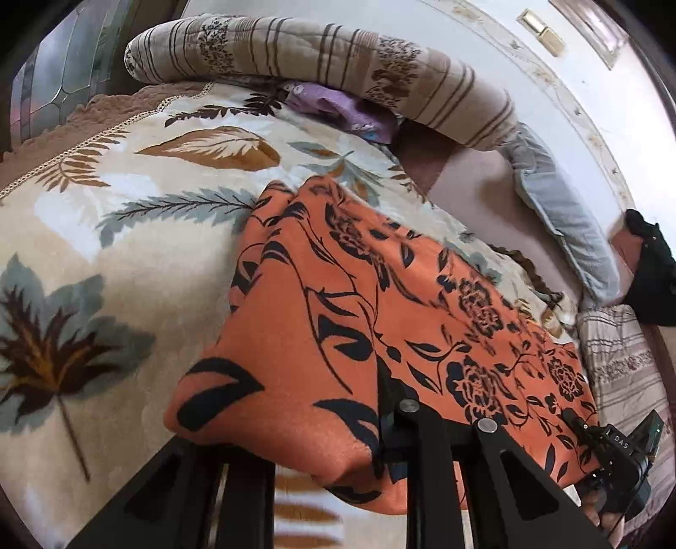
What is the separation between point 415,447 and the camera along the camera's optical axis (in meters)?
0.062

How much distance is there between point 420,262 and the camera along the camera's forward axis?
235 mm

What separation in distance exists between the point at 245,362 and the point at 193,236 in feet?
0.484

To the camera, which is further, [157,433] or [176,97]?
[176,97]

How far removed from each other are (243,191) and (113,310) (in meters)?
0.160

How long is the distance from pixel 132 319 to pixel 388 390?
0.140m

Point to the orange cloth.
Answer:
(359,304)

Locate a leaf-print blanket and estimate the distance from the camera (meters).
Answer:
(127, 237), 0.140 meters

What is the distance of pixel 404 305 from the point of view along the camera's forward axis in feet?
0.593

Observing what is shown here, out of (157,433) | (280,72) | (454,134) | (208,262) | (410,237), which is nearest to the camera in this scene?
(157,433)

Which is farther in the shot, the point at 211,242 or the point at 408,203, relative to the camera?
the point at 408,203

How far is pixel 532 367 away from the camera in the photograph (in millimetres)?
234

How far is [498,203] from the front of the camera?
46.1cm

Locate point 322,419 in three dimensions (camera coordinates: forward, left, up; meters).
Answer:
(0.058, 0.003, -0.032)

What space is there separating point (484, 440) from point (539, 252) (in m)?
0.638

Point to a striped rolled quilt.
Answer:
[321,63]

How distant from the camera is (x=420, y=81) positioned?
0.876 feet

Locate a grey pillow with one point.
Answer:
(558,211)

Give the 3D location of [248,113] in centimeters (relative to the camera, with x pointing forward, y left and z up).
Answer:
(33.3, 14.4, 28.8)

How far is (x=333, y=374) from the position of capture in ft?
0.241

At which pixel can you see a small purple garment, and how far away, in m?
[338,110], 0.343 m

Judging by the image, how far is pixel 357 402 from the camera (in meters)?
0.069
